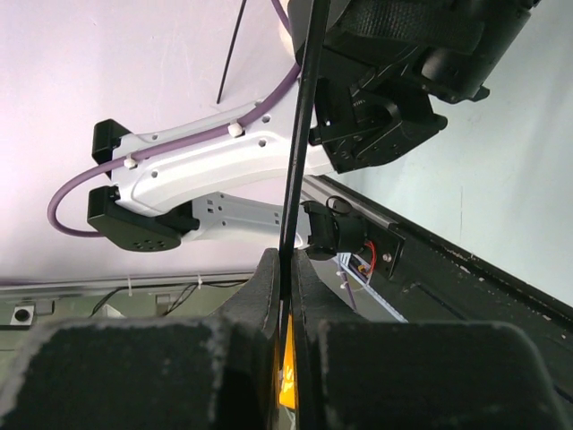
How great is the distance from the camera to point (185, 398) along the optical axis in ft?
0.099

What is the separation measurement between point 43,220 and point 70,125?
0.674 feet

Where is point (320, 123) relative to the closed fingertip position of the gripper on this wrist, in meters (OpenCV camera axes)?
(0.022, -0.082, 0.094)

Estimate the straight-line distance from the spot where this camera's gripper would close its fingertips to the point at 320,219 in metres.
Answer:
0.405

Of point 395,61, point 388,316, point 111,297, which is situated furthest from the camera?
point 111,297

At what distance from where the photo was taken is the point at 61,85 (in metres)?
0.632

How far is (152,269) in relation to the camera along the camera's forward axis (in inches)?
32.99

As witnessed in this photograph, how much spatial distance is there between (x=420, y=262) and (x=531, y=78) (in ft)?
0.851

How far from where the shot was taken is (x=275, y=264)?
121 millimetres

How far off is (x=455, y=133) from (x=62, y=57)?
667mm

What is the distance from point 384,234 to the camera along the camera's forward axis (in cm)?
56.2

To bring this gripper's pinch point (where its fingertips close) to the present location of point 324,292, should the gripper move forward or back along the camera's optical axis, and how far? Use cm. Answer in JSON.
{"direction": "back", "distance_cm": 5.3}

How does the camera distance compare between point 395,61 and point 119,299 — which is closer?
point 395,61

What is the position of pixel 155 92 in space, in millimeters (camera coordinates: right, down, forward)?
(-270, -249, 695)

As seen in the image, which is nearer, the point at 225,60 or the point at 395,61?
the point at 395,61

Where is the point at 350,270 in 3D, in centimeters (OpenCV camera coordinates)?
(11.3, 10.1, 65.8)

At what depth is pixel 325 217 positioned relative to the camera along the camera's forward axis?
1.847 feet

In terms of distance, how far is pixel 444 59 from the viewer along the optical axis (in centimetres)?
18.7

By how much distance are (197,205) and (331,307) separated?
329mm

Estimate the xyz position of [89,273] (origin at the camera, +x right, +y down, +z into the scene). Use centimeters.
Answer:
(-45.4, 12.8, 78.6)

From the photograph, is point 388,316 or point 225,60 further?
point 225,60

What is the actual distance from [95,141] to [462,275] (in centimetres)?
43.5

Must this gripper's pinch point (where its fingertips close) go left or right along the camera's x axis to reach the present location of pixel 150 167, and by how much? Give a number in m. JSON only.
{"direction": "left", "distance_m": 0.112}

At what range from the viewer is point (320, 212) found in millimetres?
560

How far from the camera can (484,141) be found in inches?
16.44

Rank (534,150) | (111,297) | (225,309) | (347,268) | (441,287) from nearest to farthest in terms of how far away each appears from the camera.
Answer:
(225,309), (534,150), (441,287), (347,268), (111,297)

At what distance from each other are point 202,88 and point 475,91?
63.0 centimetres
